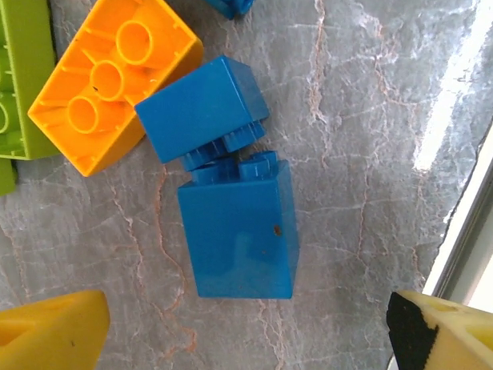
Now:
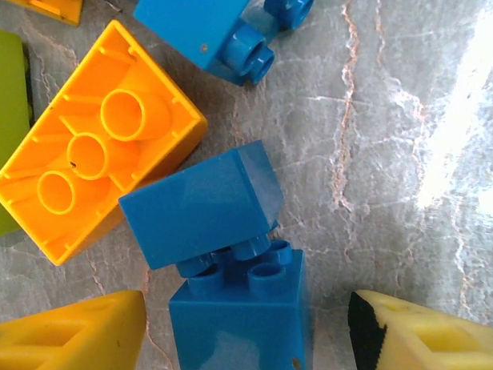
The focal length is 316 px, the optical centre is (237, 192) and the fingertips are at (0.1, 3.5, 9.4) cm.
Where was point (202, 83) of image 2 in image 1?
[199, 20]
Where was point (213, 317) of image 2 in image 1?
[213, 199]
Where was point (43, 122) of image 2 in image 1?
[69, 53]
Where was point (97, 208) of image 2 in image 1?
[116, 124]
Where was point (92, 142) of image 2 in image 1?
[110, 68]
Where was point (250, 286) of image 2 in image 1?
[240, 174]
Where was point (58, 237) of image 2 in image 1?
[85, 154]
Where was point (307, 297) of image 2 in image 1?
[293, 202]
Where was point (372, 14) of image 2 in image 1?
out of view
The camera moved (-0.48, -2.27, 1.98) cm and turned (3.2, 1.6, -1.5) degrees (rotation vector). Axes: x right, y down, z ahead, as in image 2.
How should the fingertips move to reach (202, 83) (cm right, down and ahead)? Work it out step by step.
Same point in image 1: (199, 20)
Lens distortion: small
With the camera's turn undone = (199, 20) rotated by (-3.2, -1.6, 1.5) degrees = (195, 41)
Parallax in y = 41 - 83 = -42 px
Pixels from centre = 41 - 192 = -151 px
Depth = (focal length * move down - pixels from centre * move ahead) / parallax = (316 * (-2.27) - (-151) * 1.98) / (-42) = (-717.32 - (-298.98)) / (-42) = -418.34 / (-42) = 10.0 cm
Right of the camera = (x - centre x) * depth / focal length = (202 - 237) * 10.0 / 316 = -1.1 cm
Down from the camera = (y - centre y) * depth / focal length = (83 - 192) * 10.0 / 316 = -3.4 cm
From the fingertips = (right, down, depth) - fingertips = (-1.1, -3.4, 10.0) - (0.1, 3.5, 9.4) = (-1.2, -6.9, 0.6) cm
If I closed now, would that point be between the fingertips? no
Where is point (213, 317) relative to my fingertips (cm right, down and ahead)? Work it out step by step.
Same point in image 1: (213, 199)
Lens distortion: small
With the camera's turn undone = (213, 199) rotated by (-3.2, -1.6, 1.5) degrees = (204, 216)
Parallax in y = 216 - 317 = -101 px
Pixels from centre = 216 - 192 = 24 px
Depth = (focal length * move down - pixels from centre * move ahead) / parallax = (316 * (-2.27) - 24 * 1.98) / (-101) = (-717.32 - 47.52) / (-101) = -764.84 / (-101) = 7.6 cm
Right of the camera = (x - centre x) * depth / focal length = (213 - 237) * 7.6 / 316 = -0.6 cm
Down from the camera = (y - centre y) * depth / focal length = (317 - 192) * 7.6 / 316 = 3.0 cm
From the fingertips = (right, down, depth) - fingertips = (-0.6, 3.0, 7.6) - (0.1, 3.5, 9.4) = (-0.7, -0.5, -1.8) cm
If I closed now, would that point be between the fingertips? maybe
